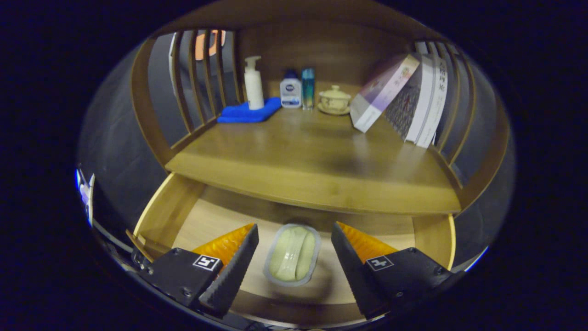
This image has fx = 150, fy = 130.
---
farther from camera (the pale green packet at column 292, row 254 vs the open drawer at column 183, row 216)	the open drawer
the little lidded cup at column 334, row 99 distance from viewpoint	30 cm
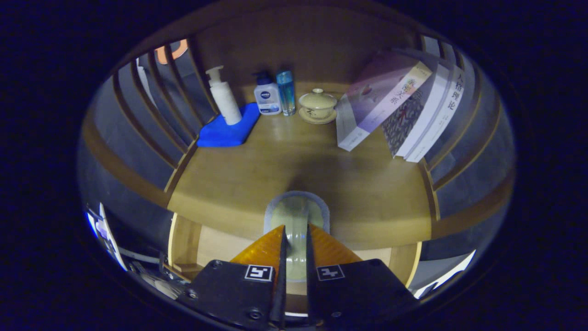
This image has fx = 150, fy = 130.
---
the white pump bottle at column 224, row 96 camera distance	26 cm
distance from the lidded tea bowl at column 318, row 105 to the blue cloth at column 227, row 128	22 cm
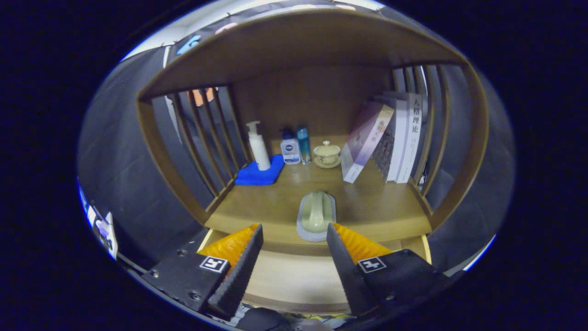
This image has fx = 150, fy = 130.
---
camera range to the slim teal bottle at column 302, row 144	46 cm
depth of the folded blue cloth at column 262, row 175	44 cm
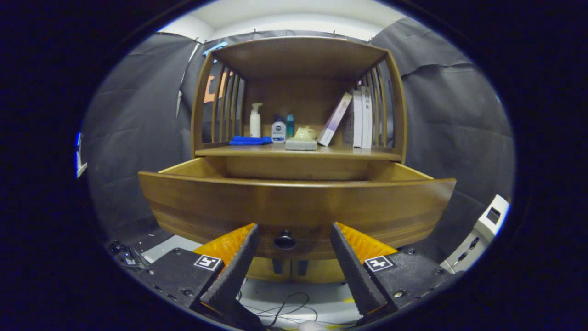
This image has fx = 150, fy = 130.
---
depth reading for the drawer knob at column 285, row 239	15 cm
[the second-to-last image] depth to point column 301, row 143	46 cm
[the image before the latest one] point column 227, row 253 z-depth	8 cm
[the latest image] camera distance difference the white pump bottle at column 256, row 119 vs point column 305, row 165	12 cm
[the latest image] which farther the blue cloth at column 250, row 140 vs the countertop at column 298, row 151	the blue cloth
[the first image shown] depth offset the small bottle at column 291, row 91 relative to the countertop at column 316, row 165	15 cm
